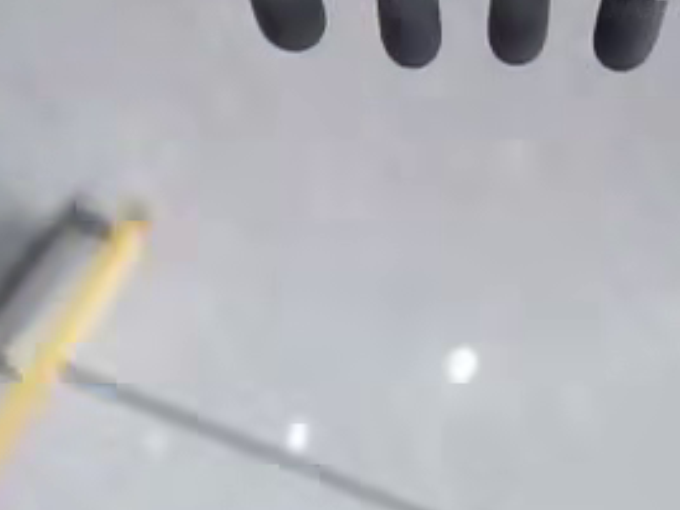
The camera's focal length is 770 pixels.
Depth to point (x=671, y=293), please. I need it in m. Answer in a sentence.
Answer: The scene depth at point (x=671, y=293) is 0.953 metres.
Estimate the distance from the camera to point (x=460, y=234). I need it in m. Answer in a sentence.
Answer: The scene depth at point (x=460, y=234) is 0.828 metres.
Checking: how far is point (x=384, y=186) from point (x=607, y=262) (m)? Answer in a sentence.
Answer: Measured point to point, point (x=384, y=186) and point (x=607, y=262) are 0.316 metres apart.
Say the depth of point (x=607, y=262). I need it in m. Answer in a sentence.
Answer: Point (x=607, y=262) sits 0.914 metres from the camera.
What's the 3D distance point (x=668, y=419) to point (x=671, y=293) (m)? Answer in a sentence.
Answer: A straight line from point (x=668, y=419) to point (x=671, y=293) would be 0.163 metres long.
